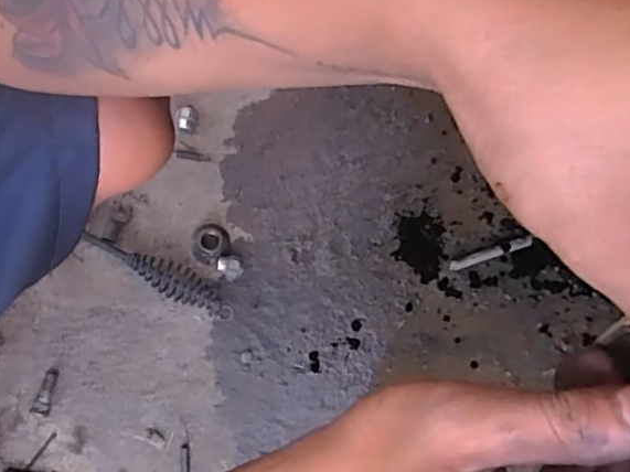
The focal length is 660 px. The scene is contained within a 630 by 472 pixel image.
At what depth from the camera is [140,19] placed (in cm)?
21.4

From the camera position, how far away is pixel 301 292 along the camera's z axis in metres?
0.67

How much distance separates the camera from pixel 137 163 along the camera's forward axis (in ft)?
1.07

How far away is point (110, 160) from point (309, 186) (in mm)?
395

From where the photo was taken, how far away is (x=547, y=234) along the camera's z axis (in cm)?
17.6

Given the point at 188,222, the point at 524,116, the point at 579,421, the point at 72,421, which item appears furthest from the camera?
the point at 188,222

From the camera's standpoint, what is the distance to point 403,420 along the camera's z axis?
21.6 cm

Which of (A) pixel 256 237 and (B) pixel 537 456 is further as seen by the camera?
(A) pixel 256 237

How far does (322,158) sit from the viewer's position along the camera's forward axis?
0.70m

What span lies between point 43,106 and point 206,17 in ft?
0.40

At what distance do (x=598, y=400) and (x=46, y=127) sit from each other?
24.1cm

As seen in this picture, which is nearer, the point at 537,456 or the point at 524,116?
the point at 524,116

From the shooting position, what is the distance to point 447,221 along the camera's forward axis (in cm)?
72.1

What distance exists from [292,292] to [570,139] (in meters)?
0.52

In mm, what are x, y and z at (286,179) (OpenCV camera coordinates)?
(-33, -60, 692)

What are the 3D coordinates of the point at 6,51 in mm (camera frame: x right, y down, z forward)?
(-119, -72, 238)

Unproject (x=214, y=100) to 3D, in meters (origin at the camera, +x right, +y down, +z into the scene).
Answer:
(-0.110, -0.145, 0.699)

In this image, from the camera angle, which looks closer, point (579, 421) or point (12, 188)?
point (579, 421)

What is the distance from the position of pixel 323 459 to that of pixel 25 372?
47.6 centimetres

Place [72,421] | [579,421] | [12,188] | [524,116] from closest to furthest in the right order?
[524,116]
[579,421]
[12,188]
[72,421]

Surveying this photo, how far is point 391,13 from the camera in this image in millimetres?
183

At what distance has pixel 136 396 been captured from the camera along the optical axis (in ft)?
2.02
